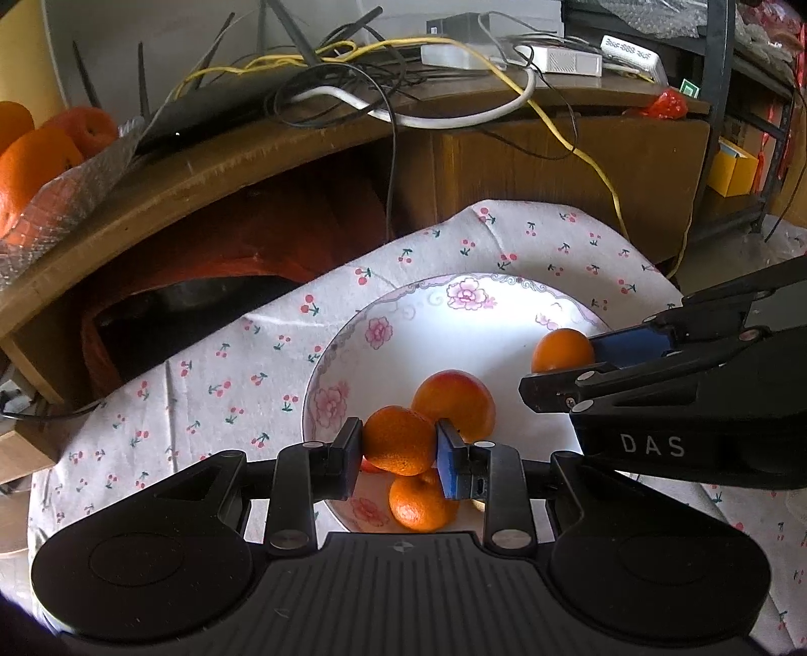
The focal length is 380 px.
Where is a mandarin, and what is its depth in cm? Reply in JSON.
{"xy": [398, 439], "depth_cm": 13.4}
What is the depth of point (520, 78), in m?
0.284
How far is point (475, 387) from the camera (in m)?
0.177
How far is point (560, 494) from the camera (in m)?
0.081
